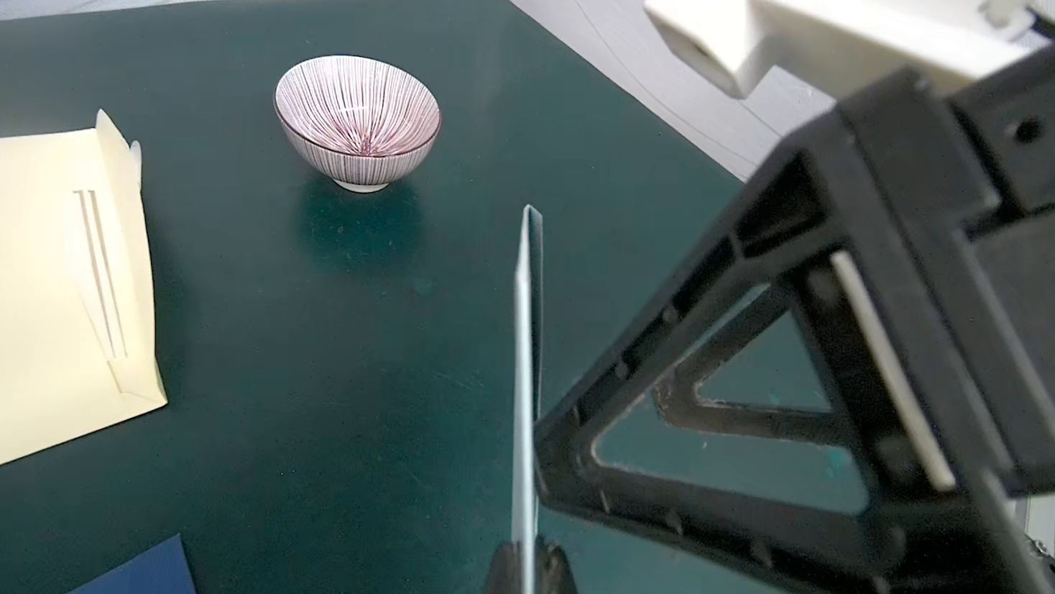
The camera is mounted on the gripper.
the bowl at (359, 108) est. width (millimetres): 112
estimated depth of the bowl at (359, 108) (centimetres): 38
